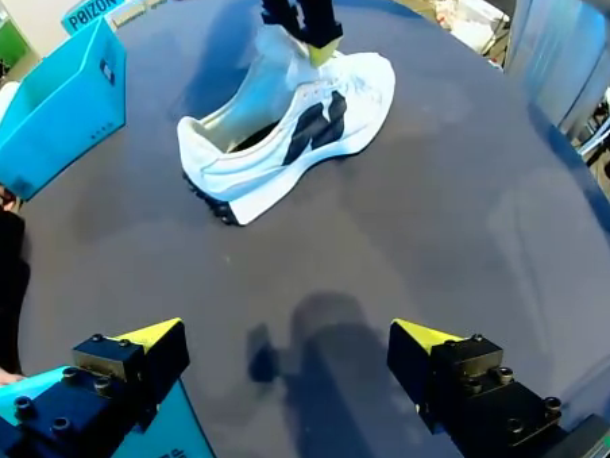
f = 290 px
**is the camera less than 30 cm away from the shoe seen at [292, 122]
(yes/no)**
yes

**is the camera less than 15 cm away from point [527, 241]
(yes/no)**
no

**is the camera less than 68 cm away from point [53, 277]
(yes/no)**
yes

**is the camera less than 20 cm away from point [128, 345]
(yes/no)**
yes

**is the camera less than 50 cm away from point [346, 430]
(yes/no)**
yes

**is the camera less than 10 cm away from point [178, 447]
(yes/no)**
no

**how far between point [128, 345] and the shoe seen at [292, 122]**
22.0 cm

